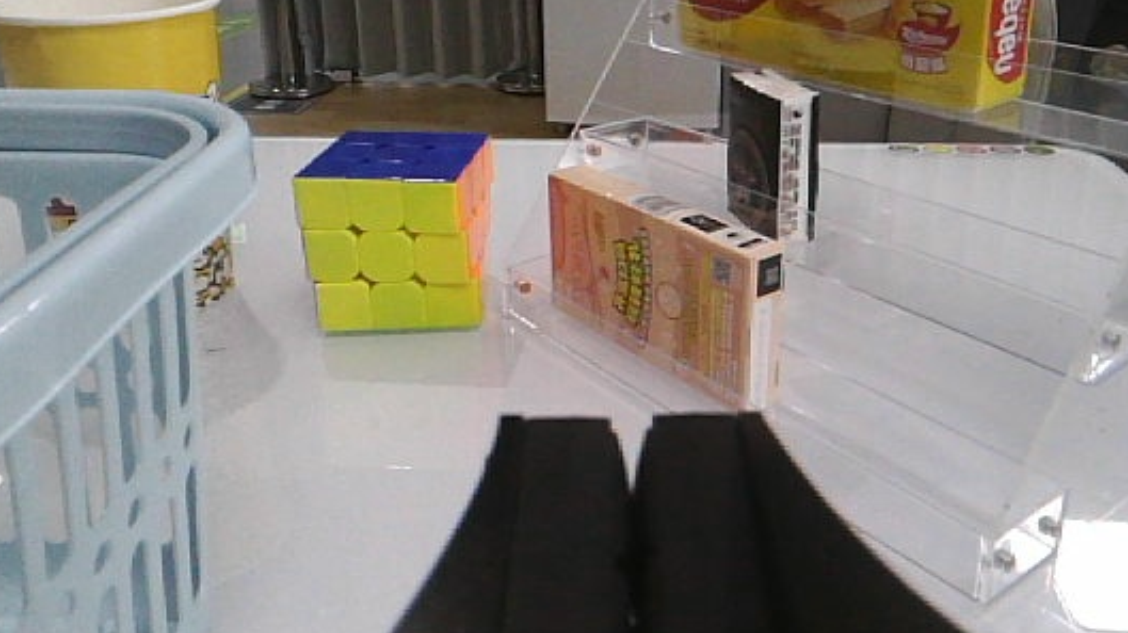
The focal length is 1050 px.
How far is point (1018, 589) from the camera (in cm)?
39.4
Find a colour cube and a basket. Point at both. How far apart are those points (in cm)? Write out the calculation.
Colour cube: at (393, 203), depth ≈ 55.6 cm
Basket: at (71, 542), depth ≈ 25.6 cm
Gap in the image plane ≈ 8.5 cm
Depth gap = 55.6 - 25.6 = 30.0 cm
Total distance = sqrt(gap in the image plane^2 + depth gap^2) = sqrt(8.5^2 + 30.0^2) = 31.2 cm
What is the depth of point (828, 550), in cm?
8.7
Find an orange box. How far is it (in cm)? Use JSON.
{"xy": [677, 282], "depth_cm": 50.9}
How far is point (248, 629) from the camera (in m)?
0.374
